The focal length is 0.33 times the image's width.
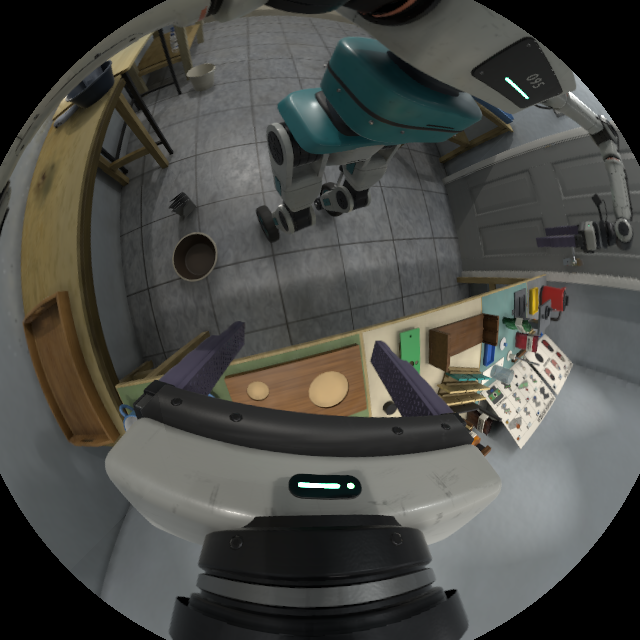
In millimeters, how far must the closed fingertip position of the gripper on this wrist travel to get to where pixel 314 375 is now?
245

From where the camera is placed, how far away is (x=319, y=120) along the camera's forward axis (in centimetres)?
31.4

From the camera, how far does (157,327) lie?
1.02 m

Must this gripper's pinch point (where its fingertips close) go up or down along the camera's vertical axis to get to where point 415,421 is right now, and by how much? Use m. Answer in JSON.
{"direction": "down", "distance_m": 0.019}

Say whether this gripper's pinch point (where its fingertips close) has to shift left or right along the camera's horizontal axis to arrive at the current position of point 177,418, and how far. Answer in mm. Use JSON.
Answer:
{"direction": "left", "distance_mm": 37}

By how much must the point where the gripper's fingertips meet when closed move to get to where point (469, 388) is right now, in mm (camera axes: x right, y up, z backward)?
(483, -194, -331)

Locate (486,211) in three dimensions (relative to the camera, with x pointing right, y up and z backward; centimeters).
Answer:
(124.8, 81.3, -111.2)

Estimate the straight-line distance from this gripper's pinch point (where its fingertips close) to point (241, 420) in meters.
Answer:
0.14

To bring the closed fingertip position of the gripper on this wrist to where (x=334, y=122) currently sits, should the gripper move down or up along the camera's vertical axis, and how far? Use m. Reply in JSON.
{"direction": "up", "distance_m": 0.444}

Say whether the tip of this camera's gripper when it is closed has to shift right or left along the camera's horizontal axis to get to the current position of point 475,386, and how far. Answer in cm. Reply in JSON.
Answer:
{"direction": "right", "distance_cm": 53.6}

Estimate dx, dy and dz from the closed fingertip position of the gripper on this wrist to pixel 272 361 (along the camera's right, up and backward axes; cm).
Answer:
(-8.7, -6.3, -21.9)

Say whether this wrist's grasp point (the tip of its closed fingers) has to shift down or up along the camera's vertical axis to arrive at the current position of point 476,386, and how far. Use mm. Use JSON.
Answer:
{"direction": "down", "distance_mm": 203}

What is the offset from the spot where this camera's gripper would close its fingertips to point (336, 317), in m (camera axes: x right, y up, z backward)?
(0.111, 0.038, -1.093)

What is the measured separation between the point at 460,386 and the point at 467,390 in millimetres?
33

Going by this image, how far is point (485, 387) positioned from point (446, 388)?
0.22 meters

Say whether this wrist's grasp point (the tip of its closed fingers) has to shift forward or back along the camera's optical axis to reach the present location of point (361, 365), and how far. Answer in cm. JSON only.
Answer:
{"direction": "forward", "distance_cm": 25.1}

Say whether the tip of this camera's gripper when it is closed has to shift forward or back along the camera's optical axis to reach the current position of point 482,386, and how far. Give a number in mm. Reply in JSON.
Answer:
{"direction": "forward", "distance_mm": 366}

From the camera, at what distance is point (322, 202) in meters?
0.95

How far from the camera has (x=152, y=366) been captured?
40.37 inches
